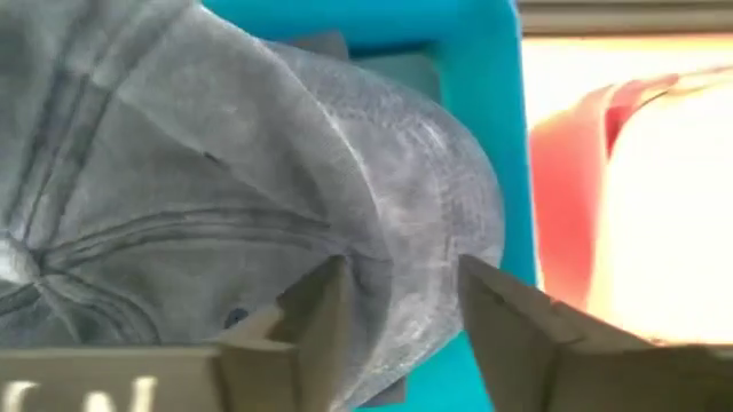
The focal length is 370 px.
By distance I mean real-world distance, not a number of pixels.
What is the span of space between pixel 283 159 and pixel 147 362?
0.246 ft

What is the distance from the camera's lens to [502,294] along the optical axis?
0.078 metres

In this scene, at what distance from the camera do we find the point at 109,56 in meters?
0.098

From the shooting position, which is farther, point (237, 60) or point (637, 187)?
point (637, 187)

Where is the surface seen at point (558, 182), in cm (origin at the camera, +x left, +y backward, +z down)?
(-9.2, -18.0, -1.3)

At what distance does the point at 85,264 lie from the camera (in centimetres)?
11.7

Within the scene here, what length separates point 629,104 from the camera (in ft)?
0.555

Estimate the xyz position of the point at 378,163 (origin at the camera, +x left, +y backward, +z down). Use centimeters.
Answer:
(-0.3, -10.8, -1.4)

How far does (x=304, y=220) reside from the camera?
110mm

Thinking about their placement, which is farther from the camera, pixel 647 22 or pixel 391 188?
pixel 647 22

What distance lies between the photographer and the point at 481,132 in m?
0.173

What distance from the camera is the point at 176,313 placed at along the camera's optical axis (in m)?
0.118

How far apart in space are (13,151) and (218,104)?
0.060 meters

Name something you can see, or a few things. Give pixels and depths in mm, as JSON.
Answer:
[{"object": "grey-blue hat", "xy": [229, 172], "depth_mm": 110}]

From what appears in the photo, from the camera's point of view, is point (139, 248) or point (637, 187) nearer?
point (139, 248)

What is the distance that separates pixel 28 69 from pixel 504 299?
133mm

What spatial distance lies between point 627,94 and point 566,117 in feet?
0.085

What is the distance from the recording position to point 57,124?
0.343 feet
